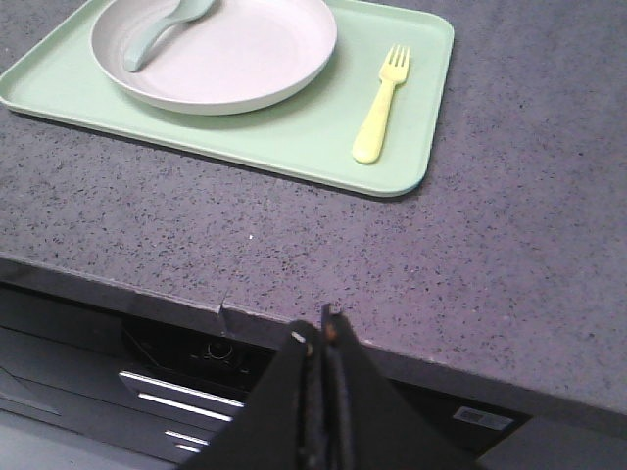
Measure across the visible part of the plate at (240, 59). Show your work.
True size ≈ 20.5 cm
Opposite edges: (94, 57), (329, 57)
Size in the image = 329 - 94 = 235 px
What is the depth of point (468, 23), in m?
0.53
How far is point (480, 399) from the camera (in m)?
0.31
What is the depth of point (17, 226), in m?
0.34
